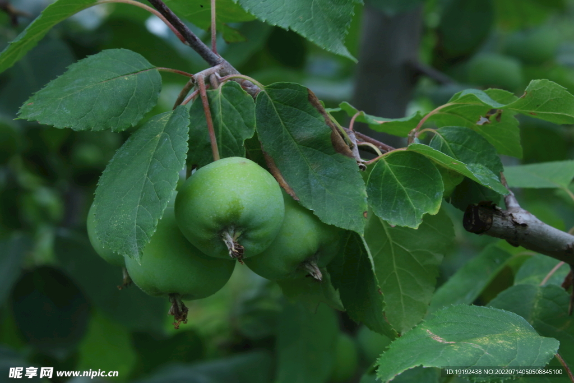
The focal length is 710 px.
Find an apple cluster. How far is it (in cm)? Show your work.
Location: (226, 234)
Opposite edges: (99, 255), (340, 229)
Size in pixels = sqrt((340 - 99)**2 + (255 - 229)**2) = 242 px
Actual size ~ 9.2 cm
Depth = focal length * actual size / size in pixels = 710 * 9.2 / 242 = 27.0 cm
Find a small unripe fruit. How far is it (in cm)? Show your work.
Location: (230, 208)
Opposite edges: (175, 212), (284, 206)
Size in pixels = sqrt((284 - 175)**2 + (212 - 206)**2) = 109 px
Actual size ~ 3.9 cm
Depth = focal length * actual size / size in pixels = 710 * 3.9 / 109 = 25.4 cm
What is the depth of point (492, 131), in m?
0.33
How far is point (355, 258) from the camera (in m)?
0.29
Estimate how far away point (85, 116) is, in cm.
27.9
